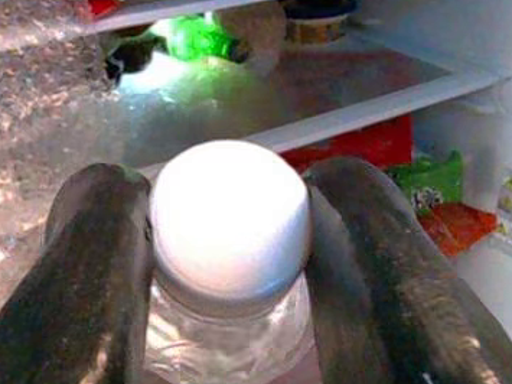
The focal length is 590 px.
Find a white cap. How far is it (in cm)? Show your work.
Pixel: (230, 202)
Endpoints: (230, 142), (230, 315)
Size in the image = 315 - 142 = 173 px
Real size ~ 2.7 cm
Depth = focal length * real size / size in the image = 590 * 2.7 / 173 = 9.2 cm
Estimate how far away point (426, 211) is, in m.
0.72
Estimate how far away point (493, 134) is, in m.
0.69
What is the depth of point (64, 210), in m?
0.09
